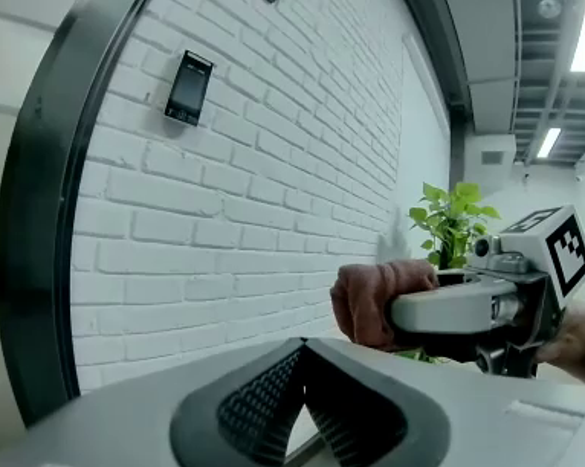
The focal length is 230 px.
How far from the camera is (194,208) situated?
0.479 metres

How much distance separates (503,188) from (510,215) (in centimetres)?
45.9

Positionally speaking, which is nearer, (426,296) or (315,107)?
(426,296)

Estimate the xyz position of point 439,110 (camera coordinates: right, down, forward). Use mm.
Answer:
(1587, -1346, 2056)

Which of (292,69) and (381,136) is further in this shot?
(381,136)

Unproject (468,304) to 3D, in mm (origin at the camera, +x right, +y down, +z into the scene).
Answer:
(120, 50, 130)

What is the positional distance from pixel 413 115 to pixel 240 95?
1.544 m

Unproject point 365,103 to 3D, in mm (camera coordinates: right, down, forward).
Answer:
(338, -612, 957)

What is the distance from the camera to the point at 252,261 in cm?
61.1

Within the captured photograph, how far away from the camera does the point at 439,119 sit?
2.224 m

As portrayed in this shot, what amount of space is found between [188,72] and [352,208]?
0.760 m

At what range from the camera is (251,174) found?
57.2cm

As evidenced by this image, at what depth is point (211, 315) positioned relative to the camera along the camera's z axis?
0.537 metres

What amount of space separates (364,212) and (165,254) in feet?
2.794

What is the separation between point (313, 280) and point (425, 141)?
1.793 meters

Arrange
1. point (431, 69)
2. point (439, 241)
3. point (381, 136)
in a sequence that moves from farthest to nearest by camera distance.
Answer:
1. point (431, 69)
2. point (439, 241)
3. point (381, 136)

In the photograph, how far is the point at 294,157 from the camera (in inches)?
26.47

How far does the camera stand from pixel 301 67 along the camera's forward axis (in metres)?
0.643

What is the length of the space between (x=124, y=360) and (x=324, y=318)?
70.9 centimetres

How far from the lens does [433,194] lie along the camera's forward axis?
127.9 centimetres

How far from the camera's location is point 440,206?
49.79 inches

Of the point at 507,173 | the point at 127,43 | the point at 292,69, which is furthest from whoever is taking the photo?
the point at 507,173

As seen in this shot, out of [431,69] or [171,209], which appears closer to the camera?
[171,209]
